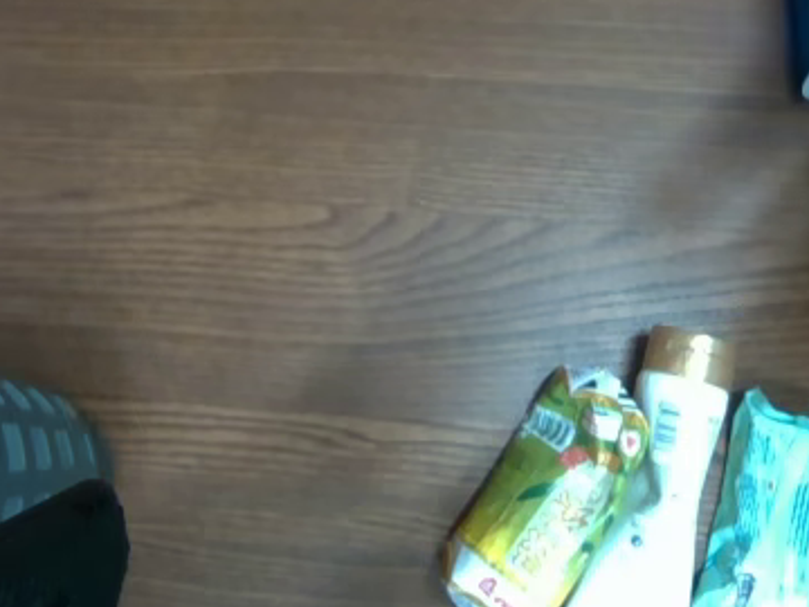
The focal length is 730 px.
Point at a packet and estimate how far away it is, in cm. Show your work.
Location: (533, 524)
Endpoints: (495, 467), (603, 535)
Size in the image = √((603 − 495)² + (535 − 467)²) = 128 px
Real size ≈ 6.5 cm
Distance from the camera = focal length × real size / size in the image = 730 × 6.5 / 128 = 37.1 cm
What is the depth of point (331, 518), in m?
0.402
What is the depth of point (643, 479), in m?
0.365
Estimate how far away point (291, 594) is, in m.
0.393
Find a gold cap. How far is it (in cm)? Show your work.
Location: (688, 354)
Endpoints: (649, 346), (734, 366)
Size in the image = √((734 − 649)² + (366 − 346)²) = 87 px
Real size ≈ 4.6 cm
Distance from the camera = focal length × real size / size in the image = 730 × 4.6 / 87 = 38.6 cm
